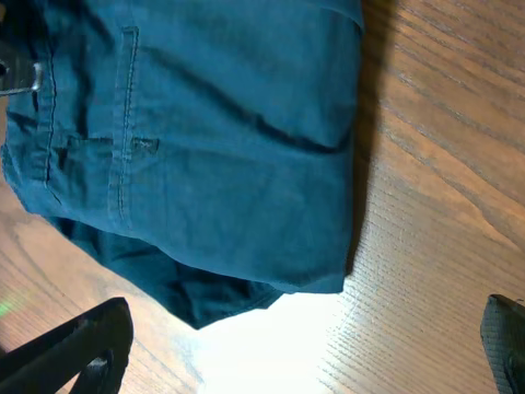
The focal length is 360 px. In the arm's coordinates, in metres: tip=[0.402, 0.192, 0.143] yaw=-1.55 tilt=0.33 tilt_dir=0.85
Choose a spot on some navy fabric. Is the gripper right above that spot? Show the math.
Navy fabric: at (177, 148)
Spot straight below the gripper: (361, 201)
Error right in the image ≈ -0.114 m
Error up in the image ≈ 0.036 m
Image right, in the arm's axes = (cos(yaw), sin(yaw)) = (cos(-1.55), sin(-1.55)) = (0.021, -1.000)
Image up, in the arm's axes = (-sin(yaw), cos(yaw)) = (1.000, 0.021)
Move = error right × image right + error up × image up = -0.114 × (0.021, -1.000) + 0.036 × (1.000, 0.021) = (0.034, 0.115) m
New position = tip + move = (0.402, 0.192) + (0.034, 0.115) = (0.436, 0.307) m
Distance to move = √(0.034² + 0.115²) = 0.120 m
Lined up (within 0.02 m)? 0.120 ≥ 0.02, so no
